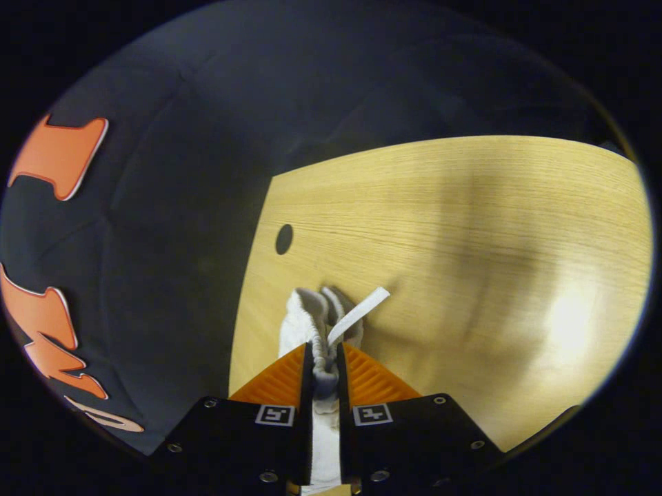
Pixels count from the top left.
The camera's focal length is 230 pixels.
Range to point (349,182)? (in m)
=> 0.257 m.
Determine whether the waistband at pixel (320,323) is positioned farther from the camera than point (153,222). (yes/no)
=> No.
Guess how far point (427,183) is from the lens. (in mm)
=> Its depth is about 181 mm.
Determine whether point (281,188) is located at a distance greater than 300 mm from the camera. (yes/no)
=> Yes.
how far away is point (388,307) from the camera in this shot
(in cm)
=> It's roughly 18.4 cm from the lens.
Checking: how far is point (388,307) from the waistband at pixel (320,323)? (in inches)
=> Estimated: 2.6 in.
